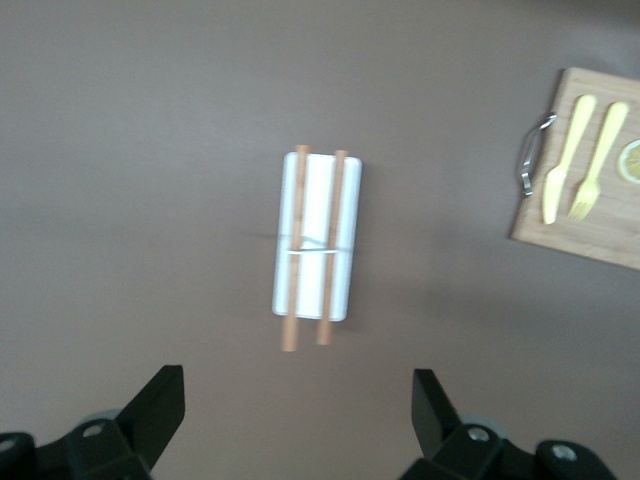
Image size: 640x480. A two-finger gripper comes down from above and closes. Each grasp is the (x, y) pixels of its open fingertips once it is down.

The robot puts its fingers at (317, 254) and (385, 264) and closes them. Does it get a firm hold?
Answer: No

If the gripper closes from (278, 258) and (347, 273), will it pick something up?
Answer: Yes

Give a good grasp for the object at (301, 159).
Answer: [[313, 237], [315, 260]]

